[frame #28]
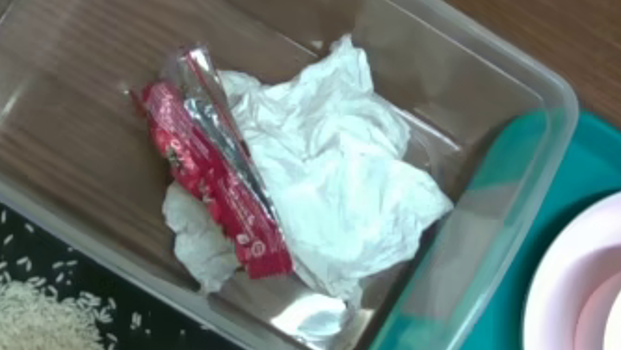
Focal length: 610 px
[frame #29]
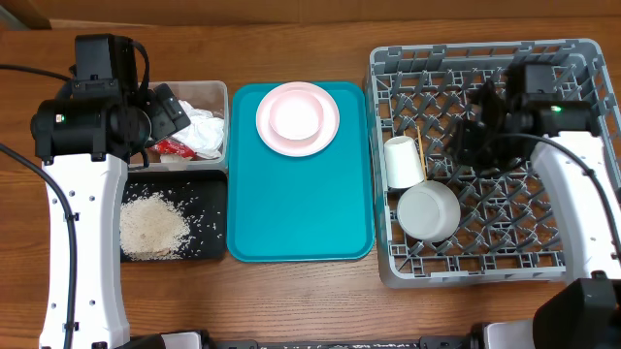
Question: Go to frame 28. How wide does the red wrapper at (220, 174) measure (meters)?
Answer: ~0.041m

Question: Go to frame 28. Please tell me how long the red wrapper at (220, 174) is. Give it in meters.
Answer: ~0.124m

